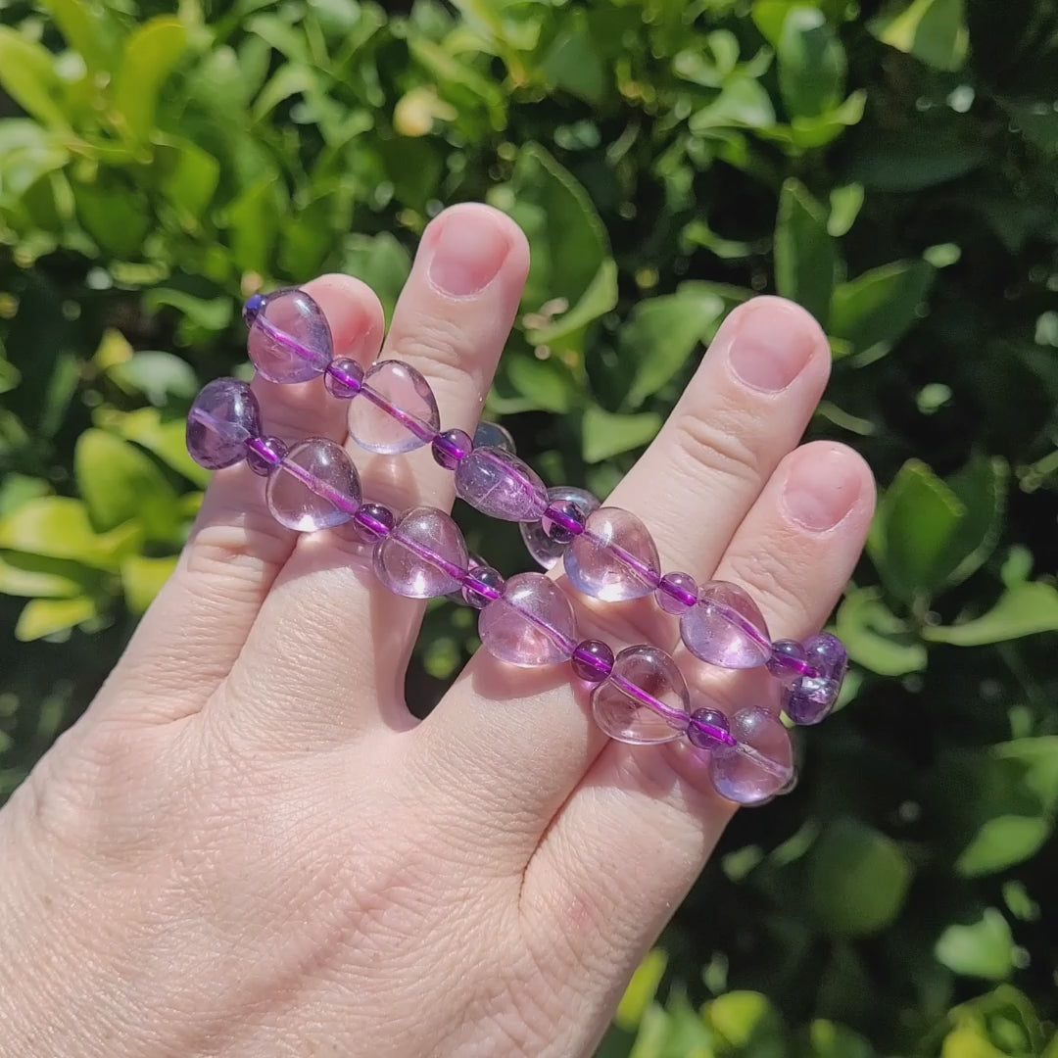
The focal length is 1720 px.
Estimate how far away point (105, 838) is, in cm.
20.7
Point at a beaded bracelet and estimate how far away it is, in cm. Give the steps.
Position in the image: (501, 603)
Edges: (192, 408), (789, 785)
Apparent span = sqrt((789 - 192)^2 + (785 - 408)^2) = 706 px
Actual span ≈ 8.2 cm
Distance = focal length * actual span / apparent span = 1720 * 8.2 / 706 = 20.0 cm
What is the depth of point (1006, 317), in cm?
22.8
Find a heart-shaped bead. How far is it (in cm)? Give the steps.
Position in the image: (643, 698)
Edges: (629, 742), (657, 648)
Apparent span = sqrt((657 - 629)^2 + (742 - 648)^2) = 98 px
Actual span ≈ 1.1 cm
Distance = focal length * actual span / apparent span = 1720 * 1.1 / 98 = 19.3 cm
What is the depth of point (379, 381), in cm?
20.3
